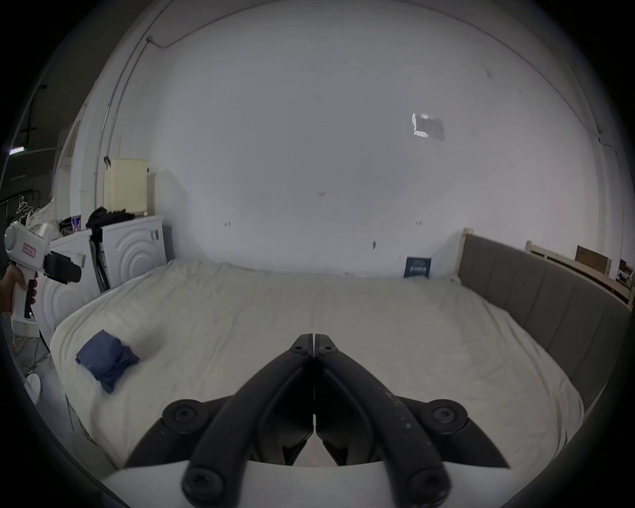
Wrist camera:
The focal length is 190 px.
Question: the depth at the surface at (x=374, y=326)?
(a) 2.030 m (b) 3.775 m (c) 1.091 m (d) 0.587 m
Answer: d

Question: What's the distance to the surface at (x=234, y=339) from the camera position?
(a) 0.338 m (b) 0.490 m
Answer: b

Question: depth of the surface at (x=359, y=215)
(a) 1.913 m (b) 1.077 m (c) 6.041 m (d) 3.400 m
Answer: b

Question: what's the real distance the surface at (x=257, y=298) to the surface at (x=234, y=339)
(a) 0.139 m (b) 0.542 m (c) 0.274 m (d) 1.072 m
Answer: c

